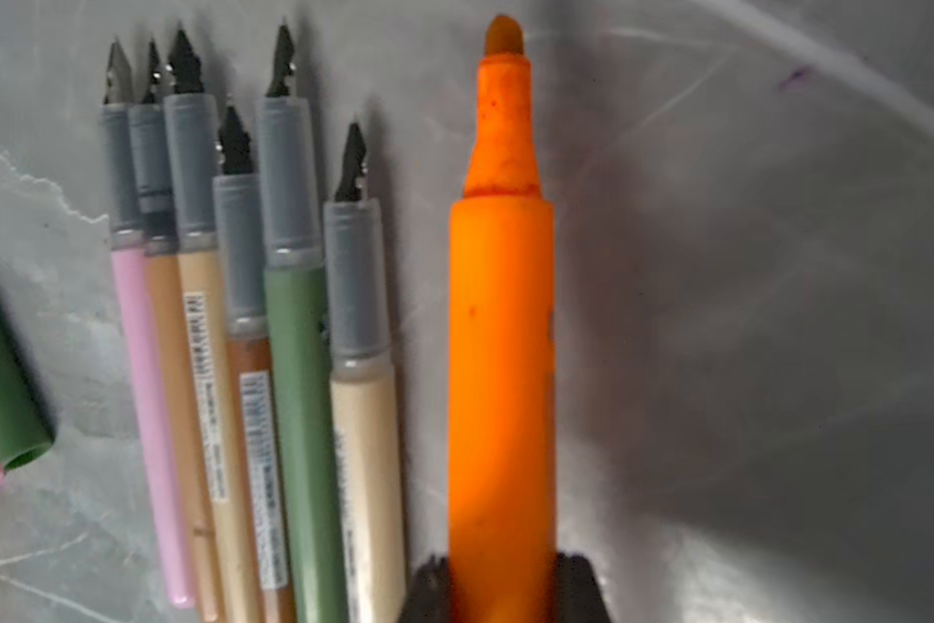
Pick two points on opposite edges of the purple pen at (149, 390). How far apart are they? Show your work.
True size ~ 12.1 cm
Edge pixels: (108, 62), (176, 606)
Apparent size = sqrt((176 - 108)**2 + (606 - 62)**2) = 548 px
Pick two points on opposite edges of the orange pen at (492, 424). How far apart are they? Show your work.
True size ~ 1.4 cm
Edge pixels: (448, 424), (553, 424)
Apparent size = 553 - 448 = 105 px
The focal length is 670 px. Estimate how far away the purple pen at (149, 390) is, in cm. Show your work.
Distance = focal length * true size / apparent size = 670 * 12.1 / 548 = 14.8 cm
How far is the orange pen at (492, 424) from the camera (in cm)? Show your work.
Distance = focal length * true size / apparent size = 670 * 1.4 / 105 = 8.9 cm
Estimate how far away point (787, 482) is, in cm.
9.9
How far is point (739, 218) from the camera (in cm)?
9.9
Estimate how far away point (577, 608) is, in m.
0.080
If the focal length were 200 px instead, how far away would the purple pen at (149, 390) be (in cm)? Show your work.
Distance = focal length * true size / apparent size = 200 * 12.1 / 548 = 4.4 cm
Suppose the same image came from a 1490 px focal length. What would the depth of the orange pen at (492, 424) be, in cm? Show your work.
Distance = focal length * true size / apparent size = 1490 * 1.4 / 105 = 19.9 cm
